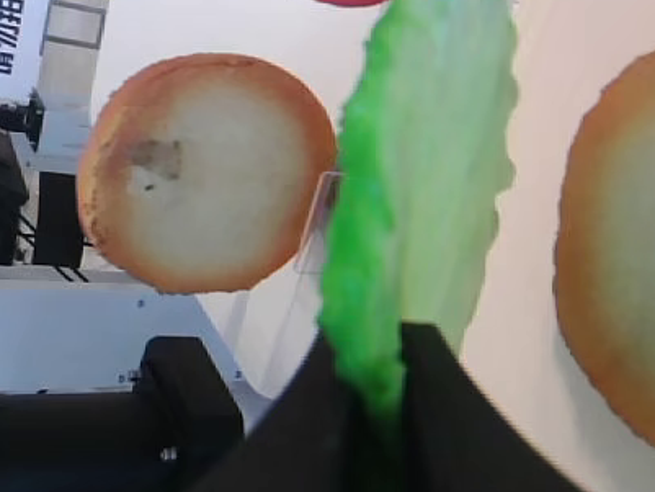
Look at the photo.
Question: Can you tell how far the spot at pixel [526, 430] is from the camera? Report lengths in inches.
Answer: 9.2

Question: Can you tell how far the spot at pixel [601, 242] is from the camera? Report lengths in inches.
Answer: 7.4

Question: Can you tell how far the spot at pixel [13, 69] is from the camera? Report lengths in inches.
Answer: 100.1

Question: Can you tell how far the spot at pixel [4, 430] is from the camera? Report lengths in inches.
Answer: 15.7

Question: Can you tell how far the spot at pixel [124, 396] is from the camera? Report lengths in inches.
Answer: 17.7

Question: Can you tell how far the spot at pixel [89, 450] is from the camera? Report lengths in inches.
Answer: 16.1

